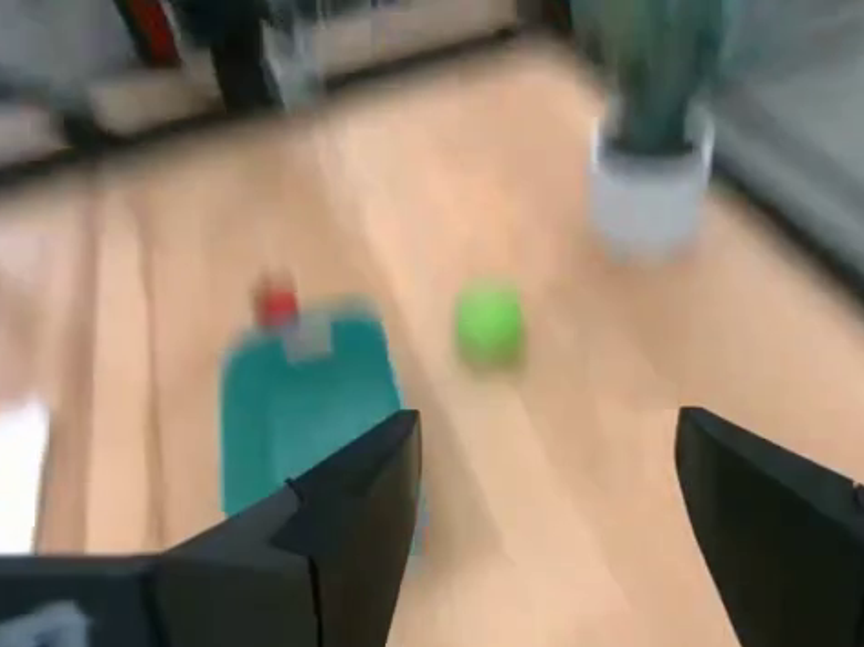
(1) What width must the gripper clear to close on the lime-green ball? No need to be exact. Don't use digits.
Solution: five centimetres
